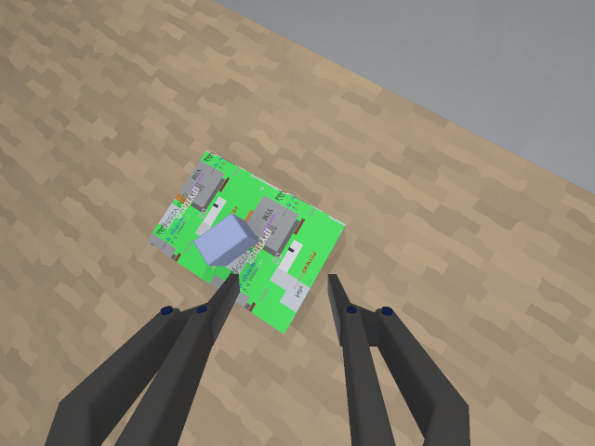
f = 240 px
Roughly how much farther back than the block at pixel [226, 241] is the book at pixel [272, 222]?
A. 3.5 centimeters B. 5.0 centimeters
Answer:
B
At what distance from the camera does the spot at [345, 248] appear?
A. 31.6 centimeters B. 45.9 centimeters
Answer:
A
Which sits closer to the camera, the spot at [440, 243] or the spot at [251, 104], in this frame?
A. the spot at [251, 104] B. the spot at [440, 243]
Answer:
B
